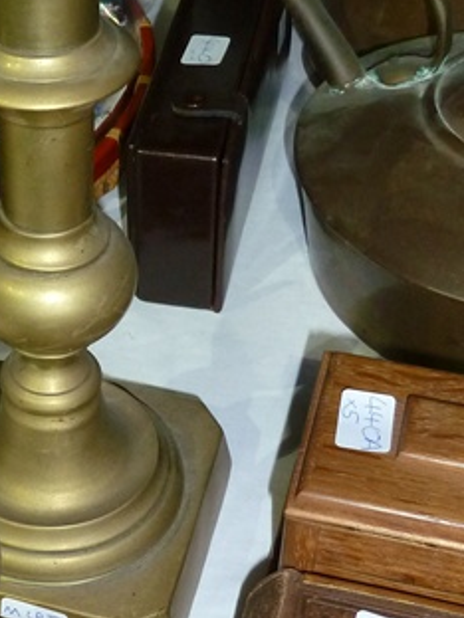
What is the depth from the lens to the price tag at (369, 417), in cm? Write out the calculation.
Edge pixels: (371, 391), (362, 452)
Real size across the line of sight ≈ 3.2 cm
Apparent size = √((371 − 362)² + (452 − 391)²) = 62 px
Focal length ≈ 1260 px
Distance = focal length × real size ÷ apparent size = 1260 × 3.2 ÷ 62 = 65.0 cm
